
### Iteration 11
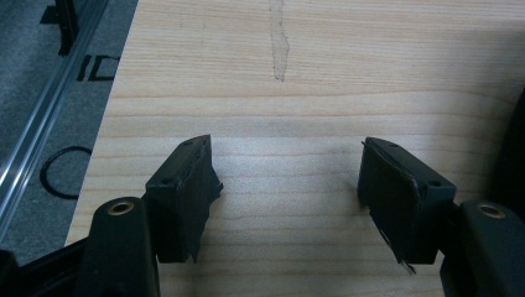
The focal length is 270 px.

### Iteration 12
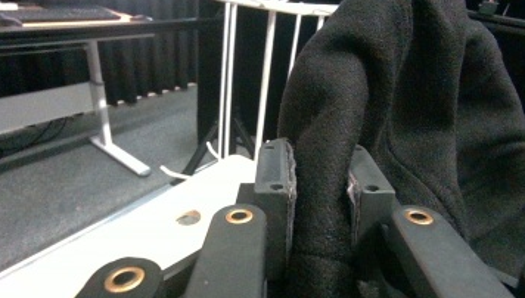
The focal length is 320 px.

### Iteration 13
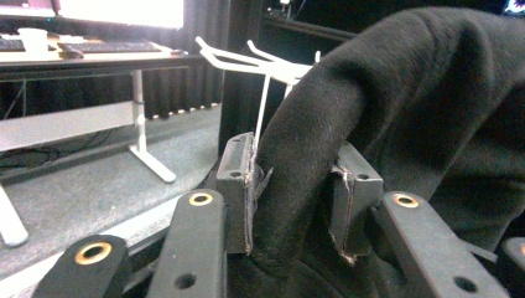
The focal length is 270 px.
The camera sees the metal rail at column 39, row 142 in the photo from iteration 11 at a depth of 86 centimeters.
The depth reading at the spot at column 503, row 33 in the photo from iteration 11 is 15 centimeters.
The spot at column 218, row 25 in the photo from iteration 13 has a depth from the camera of 229 centimeters.
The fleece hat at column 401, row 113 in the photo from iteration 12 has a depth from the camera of 16 centimeters.
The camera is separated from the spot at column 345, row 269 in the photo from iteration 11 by 10 centimeters.
